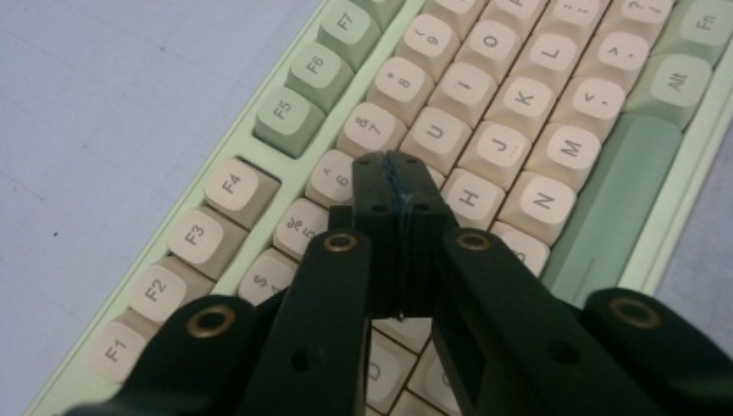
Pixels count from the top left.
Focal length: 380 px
The actual distance between the point at [323, 248] and the point at [448, 360] is close to 3.4 centimetres.
Weighing the point at [448, 360] against the point at [99, 230] for camera distance, the nearer is the point at [448, 360].
The camera's distance to the point at [190, 297] comes out to 11.2 centimetres.
The distance from the camera to the point at [405, 295] is 8.7 centimetres.
Given the point at [323, 248] and the point at [579, 188], the farther one from the lens is the point at [579, 188].
Along the camera's viewing axis, the point at [213, 288] is 11.8 centimetres out.
